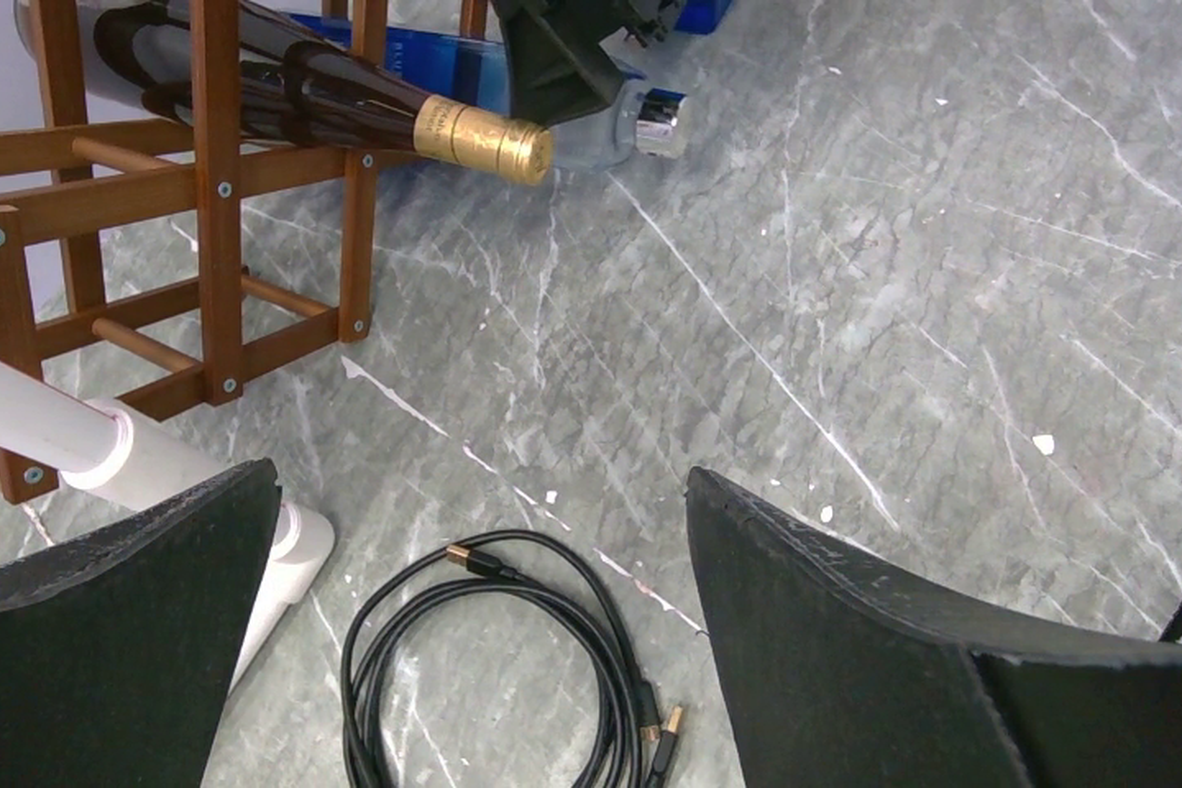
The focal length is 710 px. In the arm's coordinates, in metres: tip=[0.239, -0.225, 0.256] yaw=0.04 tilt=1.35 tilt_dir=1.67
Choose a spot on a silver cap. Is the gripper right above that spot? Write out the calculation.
Silver cap: at (662, 122)
Where the gripper would land: (624, 634)
Gap right in the picture ~ 0.047 m
Gap up in the picture ~ 0.264 m
Picture right, in the arm's axes = (cos(yaw), sin(yaw)) = (cos(0.04), sin(0.04)) = (0.999, 0.040)
Picture up, in the arm's axes = (-sin(yaw), cos(yaw)) = (-0.040, 0.999)
Move = gap right * picture right + gap up * picture up = 0.047 * (0.999, 0.040) + 0.264 * (-0.040, 0.999) = (0.036, 0.266) m
Goal = tip + move = (0.239, -0.225) + (0.036, 0.266) = (0.275, 0.041) m
Length of the move = sqrt(0.036**2 + 0.266**2) = 0.268 m
Lined up (within 0.02 m)? 0.268 >= 0.02, so no
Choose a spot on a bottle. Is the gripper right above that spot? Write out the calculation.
Bottle: at (319, 99)
Where the gripper would land: (624, 634)
Gap right in the picture ~ -0.120 m
Gap up in the picture ~ 0.245 m
Picture right, in the arm's axes = (cos(yaw), sin(yaw)) = (cos(0.04), sin(0.04)) = (0.999, 0.040)
Picture up, in the arm's axes = (-sin(yaw), cos(yaw)) = (-0.040, 0.999)
Move = gap right * picture right + gap up * picture up = -0.120 * (0.999, 0.040) + 0.245 * (-0.040, 0.999) = (-0.130, 0.240) m
Goal = tip + move = (0.239, -0.225) + (-0.130, 0.240) = (0.109, 0.015) m
Length of the move = sqrt((-0.130)**2 + 0.240**2) = 0.273 m
Lined up (within 0.02 m)? 0.273 >= 0.02, so no
